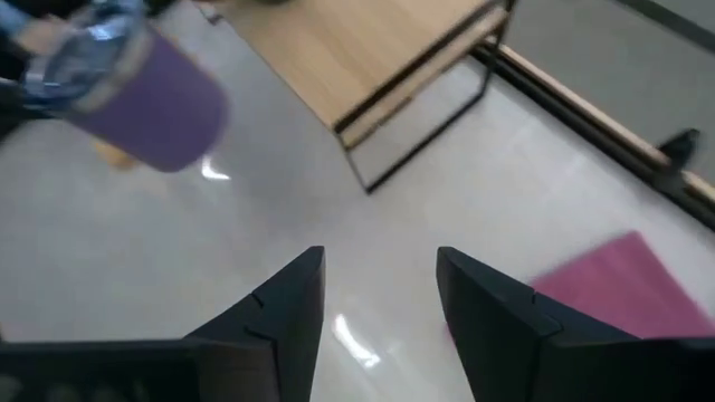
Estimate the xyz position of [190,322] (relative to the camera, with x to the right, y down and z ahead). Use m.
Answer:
(-0.207, 0.151, 0.450)

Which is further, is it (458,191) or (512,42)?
(512,42)

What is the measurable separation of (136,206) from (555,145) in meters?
0.563

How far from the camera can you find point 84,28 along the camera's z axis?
0.282 m

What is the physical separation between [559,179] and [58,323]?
26.12 inches

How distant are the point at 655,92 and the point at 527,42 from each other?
0.499 meters

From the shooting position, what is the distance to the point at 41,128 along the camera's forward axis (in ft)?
1.896

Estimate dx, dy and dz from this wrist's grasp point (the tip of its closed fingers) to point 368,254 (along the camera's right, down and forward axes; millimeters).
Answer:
(3, 46, 334)

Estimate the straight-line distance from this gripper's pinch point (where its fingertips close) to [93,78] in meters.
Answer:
0.258

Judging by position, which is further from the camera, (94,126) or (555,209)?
(555,209)

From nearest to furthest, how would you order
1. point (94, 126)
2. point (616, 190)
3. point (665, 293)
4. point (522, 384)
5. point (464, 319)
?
point (522, 384)
point (464, 319)
point (94, 126)
point (665, 293)
point (616, 190)

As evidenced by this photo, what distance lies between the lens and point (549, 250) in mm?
412

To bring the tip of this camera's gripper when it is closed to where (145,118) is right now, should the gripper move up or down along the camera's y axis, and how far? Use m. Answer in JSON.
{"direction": "up", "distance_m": 0.081}

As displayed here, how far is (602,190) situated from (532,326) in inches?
17.40

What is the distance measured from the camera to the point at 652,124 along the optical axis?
131.8cm

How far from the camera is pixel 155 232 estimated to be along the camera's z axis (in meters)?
0.493

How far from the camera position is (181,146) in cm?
30.8

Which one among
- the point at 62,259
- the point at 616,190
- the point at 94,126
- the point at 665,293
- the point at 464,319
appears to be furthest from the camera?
the point at 62,259

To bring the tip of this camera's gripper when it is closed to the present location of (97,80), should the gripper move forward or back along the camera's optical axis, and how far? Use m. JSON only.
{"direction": "forward", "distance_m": 0.137}

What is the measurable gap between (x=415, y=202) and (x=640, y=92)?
4.624ft

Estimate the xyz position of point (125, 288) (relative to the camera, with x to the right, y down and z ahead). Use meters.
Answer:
(-0.305, 0.116, 0.475)

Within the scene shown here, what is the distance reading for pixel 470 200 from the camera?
44.3 centimetres

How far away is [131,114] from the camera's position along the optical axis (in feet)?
0.870

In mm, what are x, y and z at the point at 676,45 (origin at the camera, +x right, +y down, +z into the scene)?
(1233, -601, 1392)

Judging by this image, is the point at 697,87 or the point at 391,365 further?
the point at 697,87

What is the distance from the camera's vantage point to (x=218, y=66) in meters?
0.562

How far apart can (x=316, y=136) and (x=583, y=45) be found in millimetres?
1453
